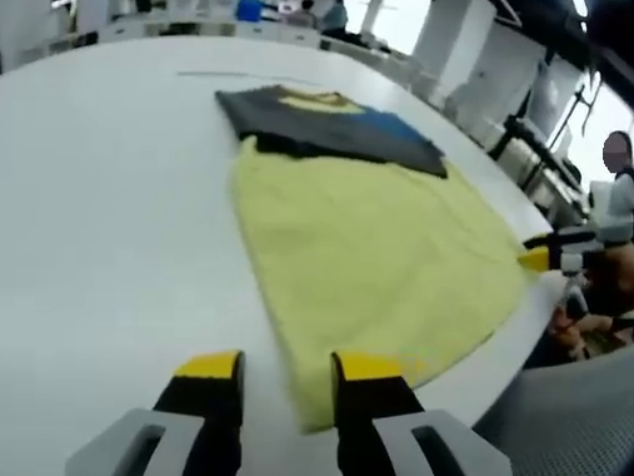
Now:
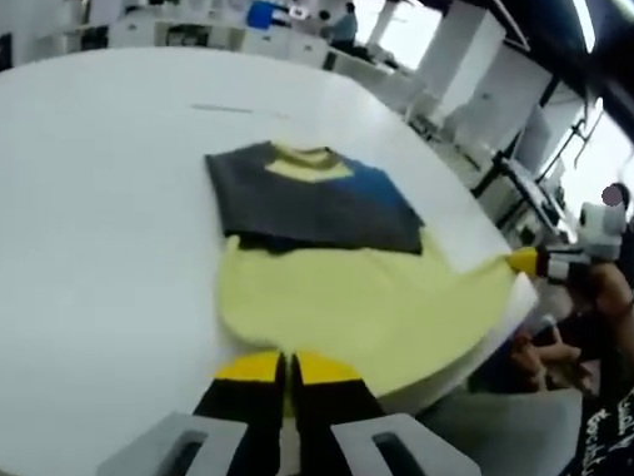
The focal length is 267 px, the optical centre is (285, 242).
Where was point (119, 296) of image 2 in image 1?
[70, 245]
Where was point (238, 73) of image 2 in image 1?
[230, 47]
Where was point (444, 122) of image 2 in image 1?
[444, 102]
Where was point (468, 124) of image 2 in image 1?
[468, 104]
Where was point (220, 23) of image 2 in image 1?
[210, 20]
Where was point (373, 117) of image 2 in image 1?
[376, 82]
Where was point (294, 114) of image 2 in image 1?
[293, 74]
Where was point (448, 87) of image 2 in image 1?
[444, 68]
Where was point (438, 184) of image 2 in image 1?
[456, 140]
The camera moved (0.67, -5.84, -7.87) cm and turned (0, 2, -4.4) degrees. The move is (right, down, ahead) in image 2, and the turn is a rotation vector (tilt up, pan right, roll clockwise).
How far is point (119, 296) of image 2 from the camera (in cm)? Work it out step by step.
Same point in image 1: (70, 245)
Lens distortion: too large to triangulate
Depth ≈ 20.7 cm
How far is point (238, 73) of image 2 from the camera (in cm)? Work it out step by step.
Same point in image 1: (230, 47)
Lens distortion: too large to triangulate
Depth ≈ 67.0 cm
